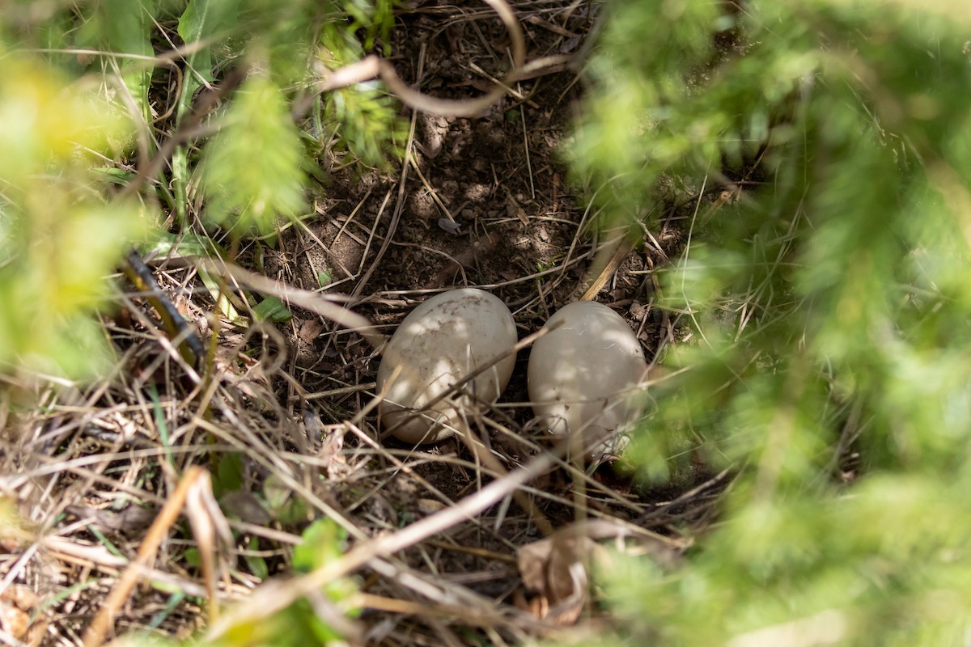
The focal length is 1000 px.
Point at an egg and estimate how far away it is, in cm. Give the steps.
Location: (586, 374)
Edges: (583, 301), (589, 458)
Size in the image = √((589 − 583)² + (458 − 301)²) = 157 px
Physical size ≈ 5.7 cm
Depth = focal length × physical size ÷ size in the image = 1000 × 5.7 ÷ 157 = 36.3 cm
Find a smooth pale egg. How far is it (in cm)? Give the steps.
Location: (443, 364)
Edges: (392, 433), (494, 296)
Size in the image = √((494 − 392)² + (433 − 296)²) = 171 px
Physical size ≈ 6.4 cm
Depth = focal length × physical size ÷ size in the image = 1000 × 6.4 ÷ 171 = 37.4 cm
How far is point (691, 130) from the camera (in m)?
0.274
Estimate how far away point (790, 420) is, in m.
0.244
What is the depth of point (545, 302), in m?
0.413
